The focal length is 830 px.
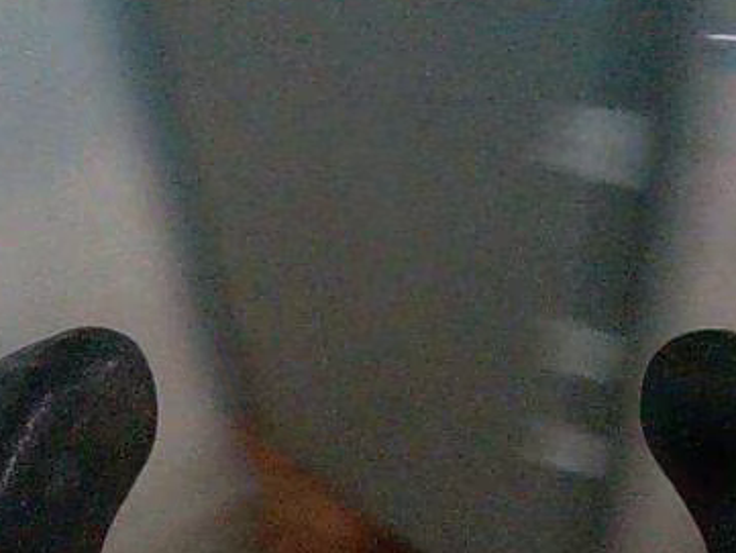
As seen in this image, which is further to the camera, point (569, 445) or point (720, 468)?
point (569, 445)

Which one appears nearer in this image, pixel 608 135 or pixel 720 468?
pixel 720 468

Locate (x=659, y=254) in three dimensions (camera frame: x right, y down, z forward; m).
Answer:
(0.130, -0.010, 0.375)

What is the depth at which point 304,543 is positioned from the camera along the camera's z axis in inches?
33.05

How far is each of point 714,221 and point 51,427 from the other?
36.8cm

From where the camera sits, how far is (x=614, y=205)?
0.381m

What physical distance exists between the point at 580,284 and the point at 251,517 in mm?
621

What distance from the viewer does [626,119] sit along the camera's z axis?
0.357 meters

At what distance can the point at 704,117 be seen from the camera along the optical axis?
0.340 meters

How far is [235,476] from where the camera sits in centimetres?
92.2

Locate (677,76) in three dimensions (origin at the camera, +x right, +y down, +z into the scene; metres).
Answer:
(0.122, -0.078, 0.333)

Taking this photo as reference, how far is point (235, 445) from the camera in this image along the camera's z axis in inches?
35.02

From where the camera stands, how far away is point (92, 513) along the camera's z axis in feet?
0.277

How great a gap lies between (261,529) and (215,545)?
6.7cm

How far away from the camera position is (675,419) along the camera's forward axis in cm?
10.0

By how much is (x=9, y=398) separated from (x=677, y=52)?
31.2 cm

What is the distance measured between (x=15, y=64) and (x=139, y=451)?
591mm

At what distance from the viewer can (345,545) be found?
813mm

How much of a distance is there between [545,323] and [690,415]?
354 millimetres

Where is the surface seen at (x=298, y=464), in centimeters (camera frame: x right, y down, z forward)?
(-6.9, 18.8, 82.1)
